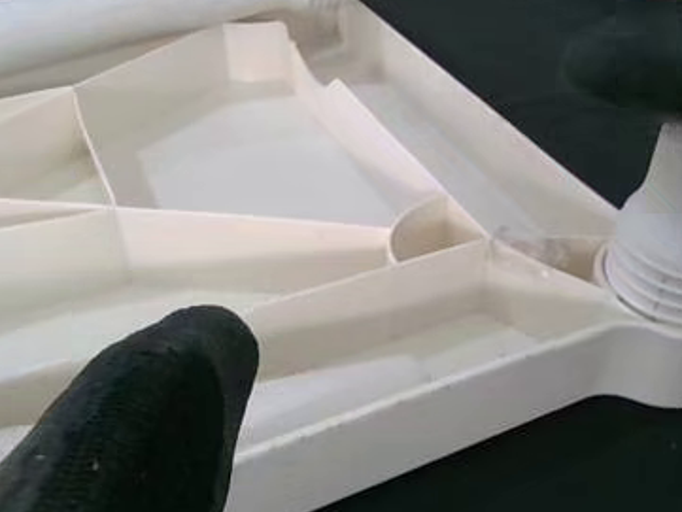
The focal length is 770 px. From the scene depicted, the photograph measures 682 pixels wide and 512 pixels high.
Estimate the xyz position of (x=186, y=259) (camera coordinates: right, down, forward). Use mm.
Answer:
(-54, 1, 280)

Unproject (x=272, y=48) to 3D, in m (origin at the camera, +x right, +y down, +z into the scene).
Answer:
(-0.036, -0.110, 0.413)

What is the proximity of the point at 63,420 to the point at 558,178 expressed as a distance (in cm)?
25.5

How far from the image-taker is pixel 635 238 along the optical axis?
230mm

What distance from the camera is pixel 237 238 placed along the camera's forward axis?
27.6 centimetres

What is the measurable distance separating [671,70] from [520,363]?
94mm

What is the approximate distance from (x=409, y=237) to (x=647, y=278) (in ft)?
0.285

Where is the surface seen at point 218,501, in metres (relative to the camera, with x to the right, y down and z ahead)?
(-0.013, 0.027, 0.087)

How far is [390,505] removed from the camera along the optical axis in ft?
0.700

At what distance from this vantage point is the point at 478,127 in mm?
344

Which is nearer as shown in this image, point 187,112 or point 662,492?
point 662,492

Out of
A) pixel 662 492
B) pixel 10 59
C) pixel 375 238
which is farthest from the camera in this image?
pixel 10 59

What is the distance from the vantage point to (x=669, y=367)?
22.8cm

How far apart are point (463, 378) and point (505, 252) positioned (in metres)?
0.061

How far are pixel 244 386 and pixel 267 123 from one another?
0.298 m

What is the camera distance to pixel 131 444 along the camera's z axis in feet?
0.236

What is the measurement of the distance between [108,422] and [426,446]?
0.524ft

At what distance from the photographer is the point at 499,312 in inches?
10.63

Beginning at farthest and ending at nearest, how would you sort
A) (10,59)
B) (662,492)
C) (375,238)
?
(10,59), (375,238), (662,492)

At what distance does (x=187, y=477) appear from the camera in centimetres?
7.9

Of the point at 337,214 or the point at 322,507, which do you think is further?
the point at 337,214

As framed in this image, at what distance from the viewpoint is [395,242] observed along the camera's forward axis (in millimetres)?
272
